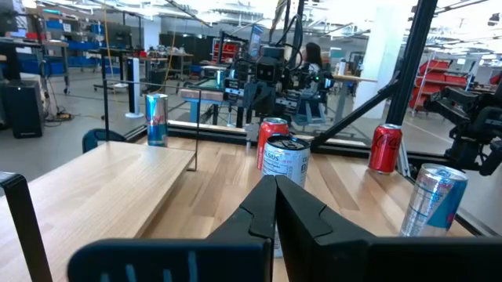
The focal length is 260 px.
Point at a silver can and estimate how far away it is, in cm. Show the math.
Position in the image: (155, 114)
Endpoints: (147, 120), (166, 120)
Apparent size = 166 − 147 = 19 px
Real size ≈ 4.9 cm
Depth = focal length × real size / apparent size = 260 × 4.9 / 19 = 67.1 cm
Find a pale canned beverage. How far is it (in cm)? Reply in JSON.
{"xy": [441, 181], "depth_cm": 31.8}
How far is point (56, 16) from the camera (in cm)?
399.0
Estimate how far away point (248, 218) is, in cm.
6.7
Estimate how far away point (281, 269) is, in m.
0.326
